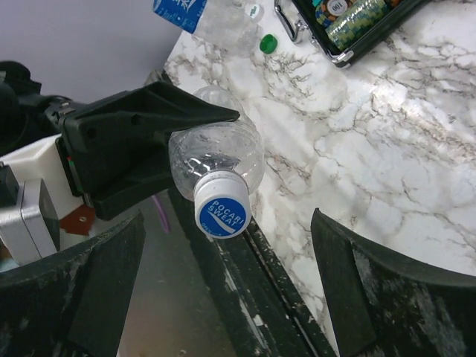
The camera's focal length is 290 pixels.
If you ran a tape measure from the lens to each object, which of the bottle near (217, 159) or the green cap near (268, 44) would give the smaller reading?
the bottle
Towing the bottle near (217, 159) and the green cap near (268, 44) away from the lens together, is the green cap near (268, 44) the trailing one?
no
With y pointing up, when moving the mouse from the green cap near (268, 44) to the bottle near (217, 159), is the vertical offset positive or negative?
negative
